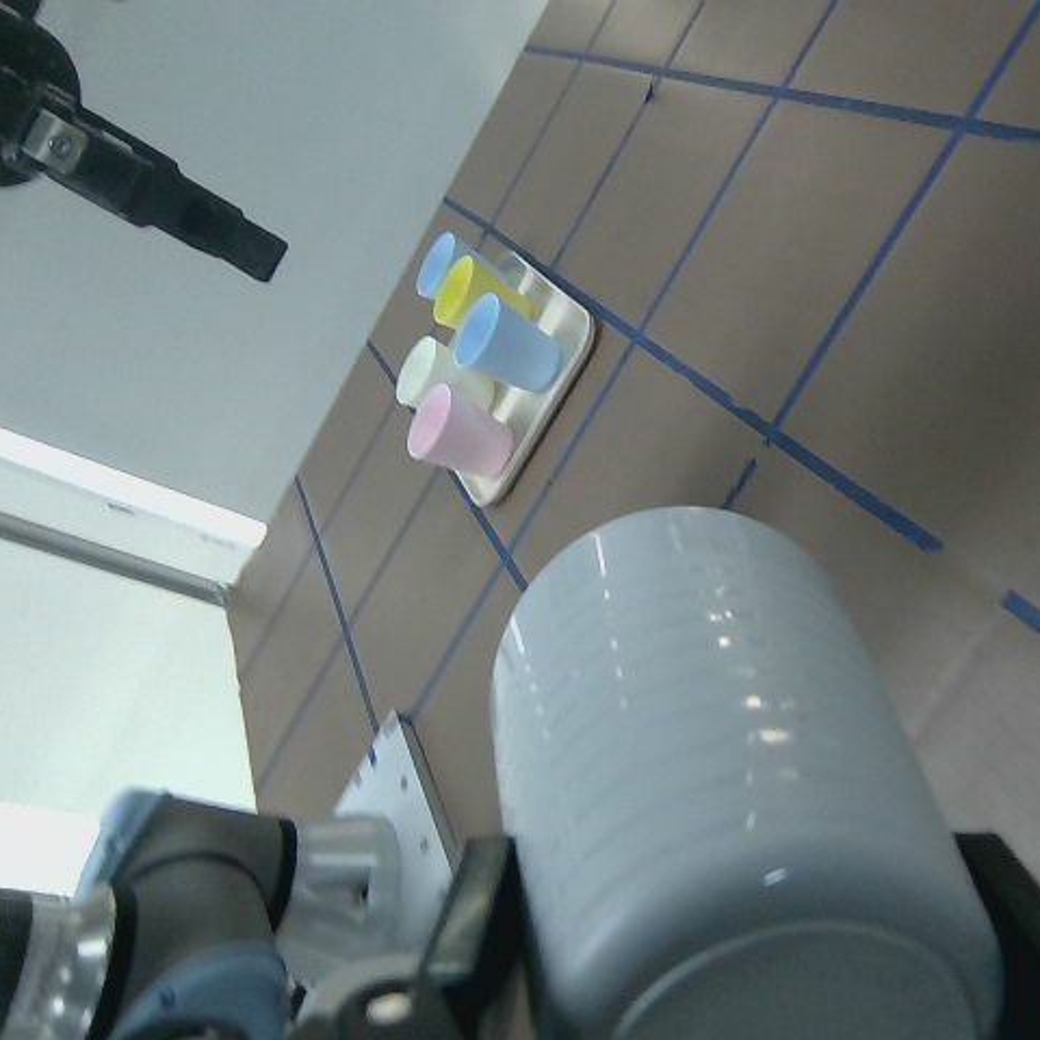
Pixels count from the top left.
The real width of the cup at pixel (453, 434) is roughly 7 centimeters.
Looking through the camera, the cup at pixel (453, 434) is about 96 centimeters away.
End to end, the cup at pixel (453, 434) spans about 10 centimeters.
